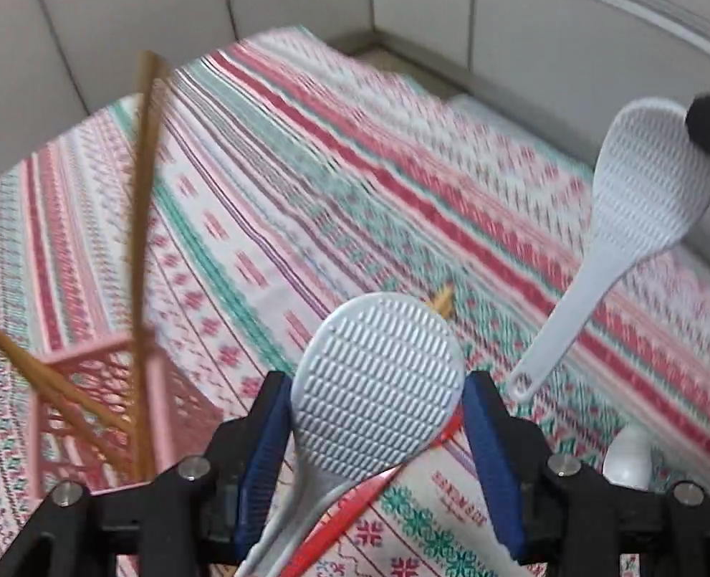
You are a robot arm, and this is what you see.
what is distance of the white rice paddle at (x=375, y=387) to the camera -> I'd say 0.111 metres.
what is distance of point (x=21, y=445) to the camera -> I'd say 0.219 metres.
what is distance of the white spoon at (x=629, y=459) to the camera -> I'd say 0.193 metres.
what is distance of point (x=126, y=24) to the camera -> I'd say 0.676 metres.
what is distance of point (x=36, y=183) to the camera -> I'd say 0.389 metres.
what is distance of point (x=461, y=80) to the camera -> I'd say 0.880 metres.
